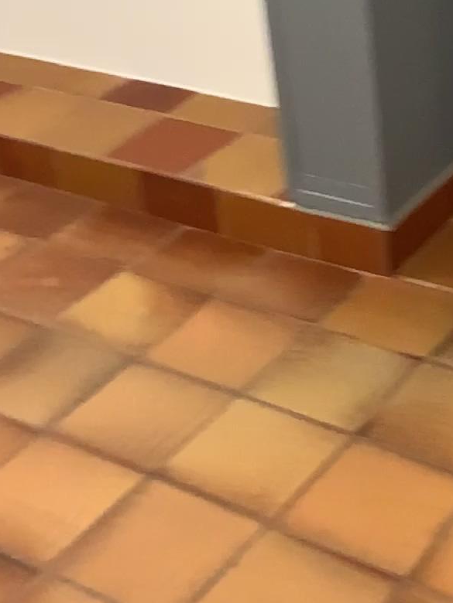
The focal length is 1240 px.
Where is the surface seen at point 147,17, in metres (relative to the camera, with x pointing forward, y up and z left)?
(3.14, 0.72, 0.20)

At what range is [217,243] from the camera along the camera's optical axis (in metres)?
2.72

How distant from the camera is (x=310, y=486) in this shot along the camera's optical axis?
6.61ft

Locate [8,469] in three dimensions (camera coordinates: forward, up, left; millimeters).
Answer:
(2169, -288, 371)

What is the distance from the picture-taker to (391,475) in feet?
6.60

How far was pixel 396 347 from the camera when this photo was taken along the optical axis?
231 cm

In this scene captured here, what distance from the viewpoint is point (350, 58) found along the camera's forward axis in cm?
231

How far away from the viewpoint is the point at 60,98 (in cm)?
323

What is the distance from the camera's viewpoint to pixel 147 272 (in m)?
2.67

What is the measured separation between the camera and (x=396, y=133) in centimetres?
250

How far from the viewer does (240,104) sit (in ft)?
9.92
